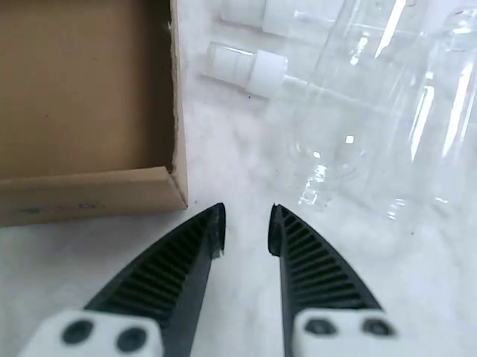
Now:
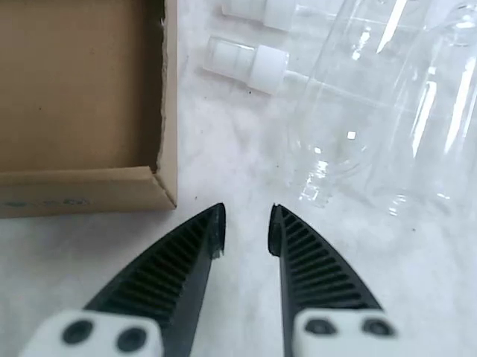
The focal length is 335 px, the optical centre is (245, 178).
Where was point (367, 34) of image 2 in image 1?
[365, 39]
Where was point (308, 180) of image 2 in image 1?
[308, 184]
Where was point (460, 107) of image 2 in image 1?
[457, 111]
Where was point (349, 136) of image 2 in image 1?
[348, 140]
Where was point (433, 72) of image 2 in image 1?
[430, 77]
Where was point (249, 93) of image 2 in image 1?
[248, 98]
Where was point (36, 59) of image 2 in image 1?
[38, 64]
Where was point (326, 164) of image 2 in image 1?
[324, 168]
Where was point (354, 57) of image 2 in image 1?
[352, 62]
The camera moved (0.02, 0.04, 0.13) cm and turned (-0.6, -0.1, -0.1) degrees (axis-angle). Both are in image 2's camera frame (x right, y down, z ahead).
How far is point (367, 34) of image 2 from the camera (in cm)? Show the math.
Match in image 1: (365, 39)
Lens distortion: small
Without the rotation = (365, 39) rotated by (0.6, 0.1, 0.1) degrees = (366, 35)
Parallax in x = 366 - 367 = -1 px, too small to triangulate
Depth by eye ~ 20.5 cm
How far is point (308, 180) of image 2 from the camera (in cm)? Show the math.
Match in image 1: (308, 184)
Lens distortion: small
Without the rotation = (308, 184) rotated by (0.6, 0.1, 0.1) degrees = (309, 181)
Parallax in x = 309 - 308 = 1 px, too small to triangulate
Depth by eye ~ 17.4 cm
